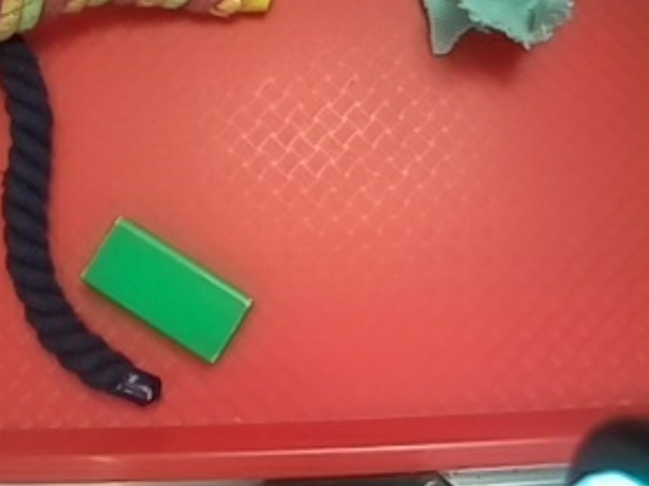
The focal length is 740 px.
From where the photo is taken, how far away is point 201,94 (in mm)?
296

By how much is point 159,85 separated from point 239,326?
103 mm

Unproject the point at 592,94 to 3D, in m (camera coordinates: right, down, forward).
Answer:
(0.112, -0.062, 0.310)

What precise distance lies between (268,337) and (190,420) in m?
0.04

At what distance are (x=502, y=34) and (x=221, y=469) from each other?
195mm

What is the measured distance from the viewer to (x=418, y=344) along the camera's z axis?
0.29m

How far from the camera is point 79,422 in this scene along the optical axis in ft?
0.91

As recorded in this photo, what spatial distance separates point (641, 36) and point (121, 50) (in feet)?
0.72

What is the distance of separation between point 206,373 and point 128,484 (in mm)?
51

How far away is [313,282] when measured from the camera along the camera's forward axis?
11.43 inches

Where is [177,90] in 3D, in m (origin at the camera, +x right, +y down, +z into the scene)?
(-0.059, -0.062, 0.295)

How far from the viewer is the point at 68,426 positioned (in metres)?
0.28

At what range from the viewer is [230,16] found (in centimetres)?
30.0

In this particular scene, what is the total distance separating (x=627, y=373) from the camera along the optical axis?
29.6cm

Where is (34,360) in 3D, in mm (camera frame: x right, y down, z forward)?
(-112, 45, 279)

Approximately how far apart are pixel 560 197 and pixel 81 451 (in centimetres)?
21.2

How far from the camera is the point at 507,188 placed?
30.1 cm

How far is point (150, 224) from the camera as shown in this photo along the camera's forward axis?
288 mm
